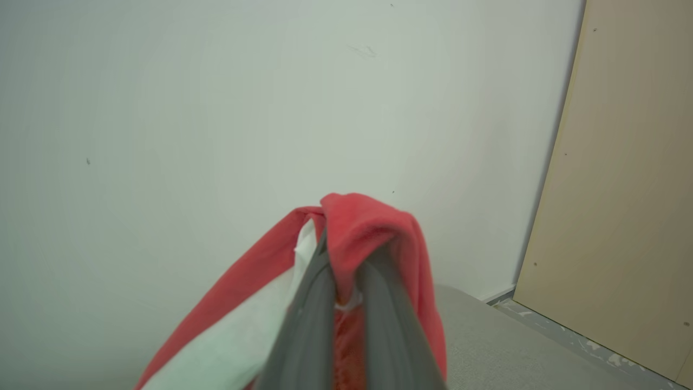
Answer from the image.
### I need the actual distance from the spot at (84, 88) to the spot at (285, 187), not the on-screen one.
32.3 centimeters

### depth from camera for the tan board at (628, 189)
76.0 centimeters

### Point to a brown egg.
not in the image

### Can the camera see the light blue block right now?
no

